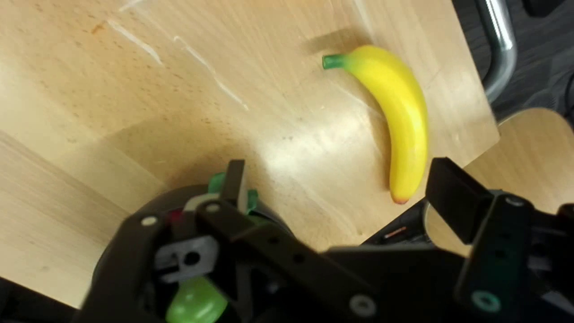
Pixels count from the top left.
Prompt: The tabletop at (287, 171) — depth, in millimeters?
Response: 315 mm

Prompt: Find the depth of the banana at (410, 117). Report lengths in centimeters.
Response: 29.1 cm

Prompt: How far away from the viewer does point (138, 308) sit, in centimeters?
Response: 7.2 cm

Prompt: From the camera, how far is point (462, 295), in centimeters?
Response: 6.9 cm

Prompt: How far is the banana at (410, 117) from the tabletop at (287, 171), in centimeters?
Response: 12.1 cm

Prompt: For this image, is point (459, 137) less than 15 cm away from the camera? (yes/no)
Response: no

